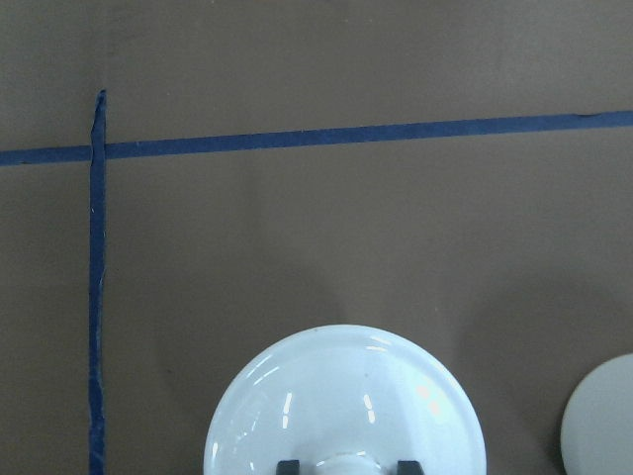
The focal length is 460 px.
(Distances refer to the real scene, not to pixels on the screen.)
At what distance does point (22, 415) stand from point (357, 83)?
0.933 ft

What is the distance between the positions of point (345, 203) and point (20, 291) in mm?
206

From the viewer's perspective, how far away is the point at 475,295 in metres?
0.27

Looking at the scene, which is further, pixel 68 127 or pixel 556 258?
pixel 68 127

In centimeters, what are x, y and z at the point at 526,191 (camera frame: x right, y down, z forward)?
(12.6, -2.9, 27.4)

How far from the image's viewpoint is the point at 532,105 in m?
0.28

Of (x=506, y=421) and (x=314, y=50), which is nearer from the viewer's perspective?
(x=506, y=421)

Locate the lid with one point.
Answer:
(347, 406)

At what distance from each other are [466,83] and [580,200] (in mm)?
98

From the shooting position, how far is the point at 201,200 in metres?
0.28

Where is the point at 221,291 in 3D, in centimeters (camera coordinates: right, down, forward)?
(-5.7, 3.1, 27.5)

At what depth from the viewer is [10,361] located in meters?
0.28

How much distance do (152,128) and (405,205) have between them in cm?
16.4

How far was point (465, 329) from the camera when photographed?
0.877 feet

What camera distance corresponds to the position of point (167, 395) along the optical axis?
0.27 meters

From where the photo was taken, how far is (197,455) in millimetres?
264

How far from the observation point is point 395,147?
11.03 inches
